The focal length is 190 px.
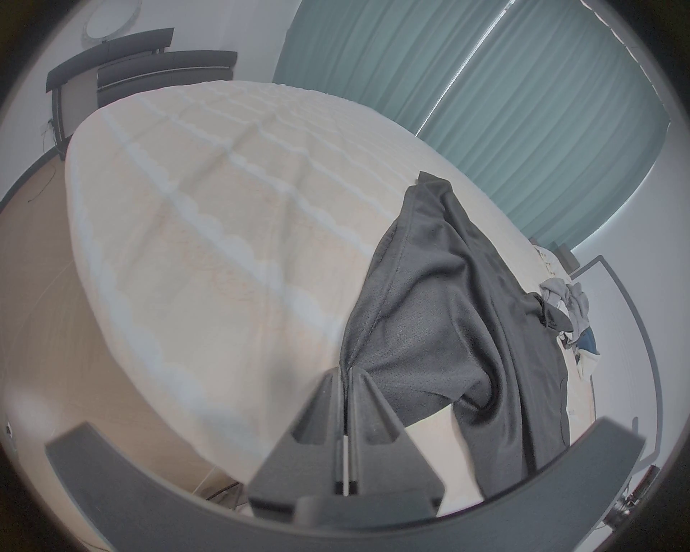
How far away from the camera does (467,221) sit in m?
0.273

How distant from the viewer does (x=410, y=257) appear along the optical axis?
155 mm

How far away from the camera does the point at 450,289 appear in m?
0.158

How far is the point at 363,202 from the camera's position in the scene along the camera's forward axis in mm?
192

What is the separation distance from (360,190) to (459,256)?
13.8 cm

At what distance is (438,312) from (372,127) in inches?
24.08

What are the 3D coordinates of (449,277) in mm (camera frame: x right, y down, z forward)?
(103, 2, 167)

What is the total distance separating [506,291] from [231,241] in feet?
1.141

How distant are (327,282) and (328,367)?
0.172ft

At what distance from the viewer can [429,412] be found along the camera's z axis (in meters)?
0.099

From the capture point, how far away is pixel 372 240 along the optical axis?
162 mm

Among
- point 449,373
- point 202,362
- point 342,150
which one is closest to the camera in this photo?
point 202,362

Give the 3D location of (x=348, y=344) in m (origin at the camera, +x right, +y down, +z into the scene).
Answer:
(0.002, 0.038, 0.098)

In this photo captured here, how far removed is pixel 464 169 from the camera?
3.928ft

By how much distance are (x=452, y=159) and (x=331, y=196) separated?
5.203ft

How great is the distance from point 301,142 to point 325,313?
23.4 cm

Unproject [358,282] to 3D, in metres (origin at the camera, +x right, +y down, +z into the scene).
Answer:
(0.010, 0.005, 0.130)

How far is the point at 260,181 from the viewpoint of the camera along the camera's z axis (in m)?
0.145

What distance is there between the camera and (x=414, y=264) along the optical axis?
149 millimetres

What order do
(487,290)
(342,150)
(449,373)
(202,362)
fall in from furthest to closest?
(342,150), (487,290), (449,373), (202,362)

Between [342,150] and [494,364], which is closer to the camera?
[494,364]

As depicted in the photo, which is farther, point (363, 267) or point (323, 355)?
point (363, 267)

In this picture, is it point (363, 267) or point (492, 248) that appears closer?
point (363, 267)
